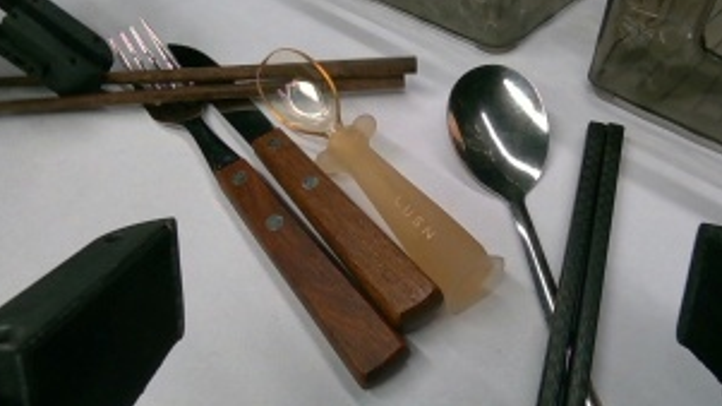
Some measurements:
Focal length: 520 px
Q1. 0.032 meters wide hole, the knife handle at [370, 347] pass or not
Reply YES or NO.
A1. YES

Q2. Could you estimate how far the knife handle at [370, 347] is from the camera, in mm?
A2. 137 millimeters

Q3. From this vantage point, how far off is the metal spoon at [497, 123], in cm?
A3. 18.6 centimeters

